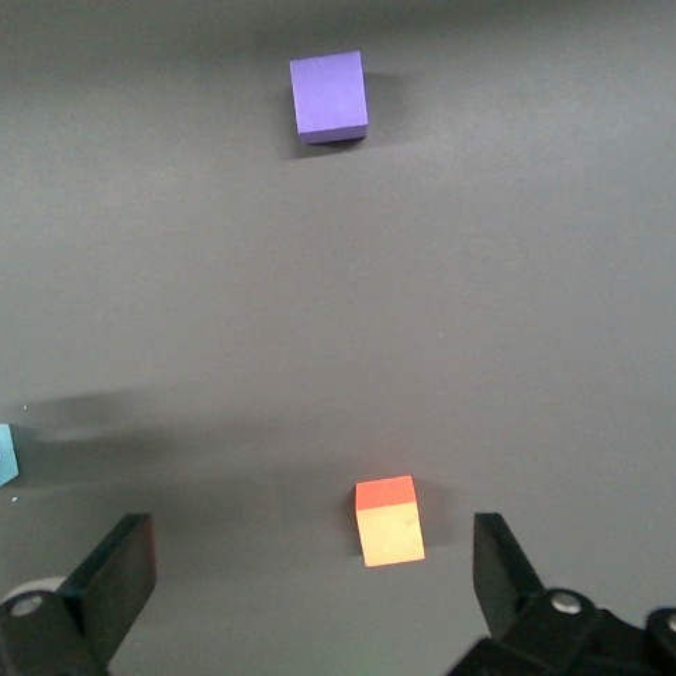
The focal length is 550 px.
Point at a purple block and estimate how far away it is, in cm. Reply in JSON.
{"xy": [327, 83], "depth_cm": 46.5}
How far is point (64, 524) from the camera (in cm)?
62.0
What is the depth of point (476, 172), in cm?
52.9
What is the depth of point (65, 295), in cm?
56.8
